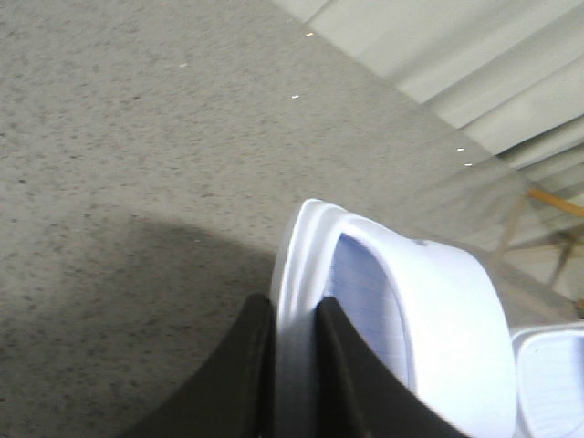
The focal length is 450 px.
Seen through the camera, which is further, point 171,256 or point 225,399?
point 171,256

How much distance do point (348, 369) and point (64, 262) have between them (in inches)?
6.54

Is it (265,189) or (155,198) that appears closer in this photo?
(155,198)

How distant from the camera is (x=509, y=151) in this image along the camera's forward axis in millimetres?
875

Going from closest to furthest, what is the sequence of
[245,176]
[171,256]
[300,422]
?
[300,422], [171,256], [245,176]

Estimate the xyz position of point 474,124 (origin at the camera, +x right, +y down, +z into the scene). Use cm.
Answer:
(30.7, -12.9, 76.2)

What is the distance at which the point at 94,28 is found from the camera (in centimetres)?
26.9

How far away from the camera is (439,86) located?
638mm

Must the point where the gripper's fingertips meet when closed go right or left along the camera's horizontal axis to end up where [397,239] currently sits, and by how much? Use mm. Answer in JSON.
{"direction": "right", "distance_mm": 37}

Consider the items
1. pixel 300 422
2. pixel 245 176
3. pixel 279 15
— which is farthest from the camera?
pixel 279 15

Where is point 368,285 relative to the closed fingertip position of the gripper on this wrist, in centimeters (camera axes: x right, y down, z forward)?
(2.6, -0.5, 3.3)

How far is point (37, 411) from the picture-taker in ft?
0.568

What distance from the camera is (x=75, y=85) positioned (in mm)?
244

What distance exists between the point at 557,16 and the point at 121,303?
0.592 m

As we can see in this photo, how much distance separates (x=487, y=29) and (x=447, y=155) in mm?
181

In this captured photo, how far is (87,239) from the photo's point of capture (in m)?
0.214

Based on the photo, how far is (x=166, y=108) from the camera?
0.286m

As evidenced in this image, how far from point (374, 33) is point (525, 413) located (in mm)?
407

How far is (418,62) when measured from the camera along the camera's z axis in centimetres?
58.8

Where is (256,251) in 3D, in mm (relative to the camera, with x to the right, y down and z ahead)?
(-23, 33, 295)

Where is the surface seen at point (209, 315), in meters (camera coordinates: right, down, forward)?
(-0.046, 0.063, 0.247)

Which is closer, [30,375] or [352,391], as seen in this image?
[352,391]

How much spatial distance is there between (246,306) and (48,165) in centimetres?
15.8

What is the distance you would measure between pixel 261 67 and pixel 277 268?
29.4 centimetres

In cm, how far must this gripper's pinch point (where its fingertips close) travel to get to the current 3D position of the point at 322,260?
2.0

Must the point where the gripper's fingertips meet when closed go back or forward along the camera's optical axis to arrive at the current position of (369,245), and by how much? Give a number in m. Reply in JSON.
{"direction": "forward", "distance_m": 0.030}

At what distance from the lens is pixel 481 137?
0.799m
